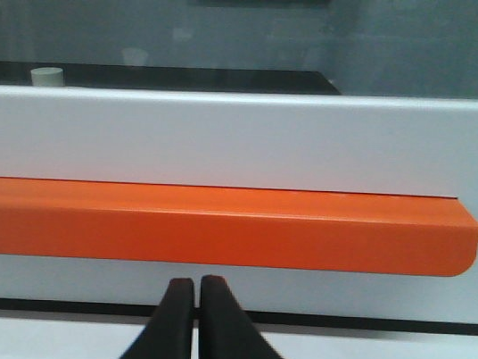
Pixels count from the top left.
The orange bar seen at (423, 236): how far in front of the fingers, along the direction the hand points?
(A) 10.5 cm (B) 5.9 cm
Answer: (B) 5.9 cm
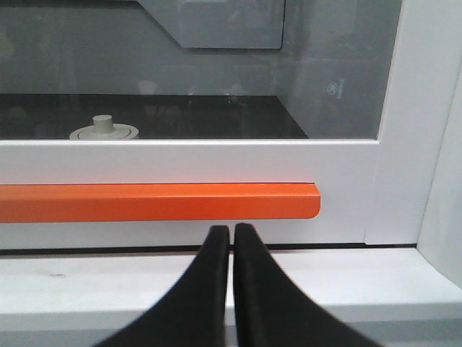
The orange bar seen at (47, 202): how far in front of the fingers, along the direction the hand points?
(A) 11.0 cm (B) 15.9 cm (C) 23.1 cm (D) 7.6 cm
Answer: (B) 15.9 cm
